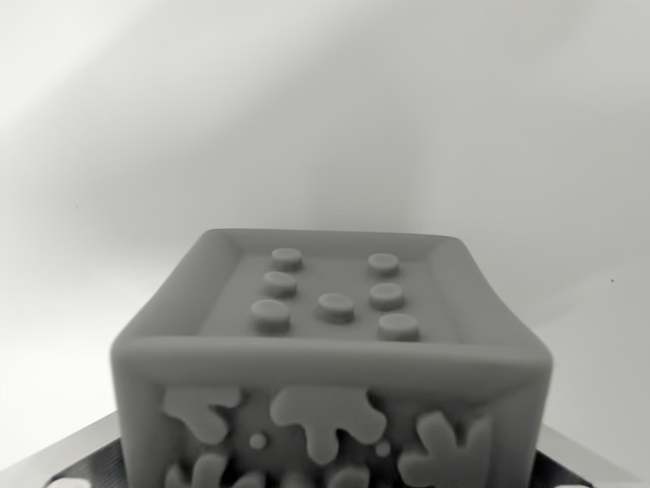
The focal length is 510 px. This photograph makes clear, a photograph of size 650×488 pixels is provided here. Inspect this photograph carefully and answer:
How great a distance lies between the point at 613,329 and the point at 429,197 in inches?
2.36

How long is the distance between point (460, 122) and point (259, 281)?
0.061 m

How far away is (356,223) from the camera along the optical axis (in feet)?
0.409

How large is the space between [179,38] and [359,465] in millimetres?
93

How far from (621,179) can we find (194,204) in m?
0.101

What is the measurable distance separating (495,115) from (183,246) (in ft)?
0.262

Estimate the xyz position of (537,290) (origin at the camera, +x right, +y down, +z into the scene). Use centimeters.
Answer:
(5.2, 1.1, 13.0)

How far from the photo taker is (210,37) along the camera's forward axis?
11.3 centimetres

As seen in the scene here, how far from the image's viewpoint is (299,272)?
0.096 meters

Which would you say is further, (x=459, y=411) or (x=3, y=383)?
(x=3, y=383)

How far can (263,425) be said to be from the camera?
73 millimetres

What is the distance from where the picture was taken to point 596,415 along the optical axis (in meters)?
0.140

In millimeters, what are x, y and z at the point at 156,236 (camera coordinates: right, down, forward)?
(-43, -2, 126)

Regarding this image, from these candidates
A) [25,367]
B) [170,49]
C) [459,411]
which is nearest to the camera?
[459,411]

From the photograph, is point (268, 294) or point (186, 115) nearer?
point (268, 294)

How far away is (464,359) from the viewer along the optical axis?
0.069 meters

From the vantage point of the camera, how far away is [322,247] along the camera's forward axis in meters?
0.105

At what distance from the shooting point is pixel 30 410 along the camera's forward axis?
141mm

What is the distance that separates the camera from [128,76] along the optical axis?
11.5 centimetres

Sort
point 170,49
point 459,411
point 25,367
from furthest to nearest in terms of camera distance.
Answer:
point 25,367 → point 170,49 → point 459,411

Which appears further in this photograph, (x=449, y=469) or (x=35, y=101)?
(x=35, y=101)

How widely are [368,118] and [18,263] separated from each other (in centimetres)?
9.3

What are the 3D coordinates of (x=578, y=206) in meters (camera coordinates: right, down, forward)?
(0.059, -0.009, 0.123)
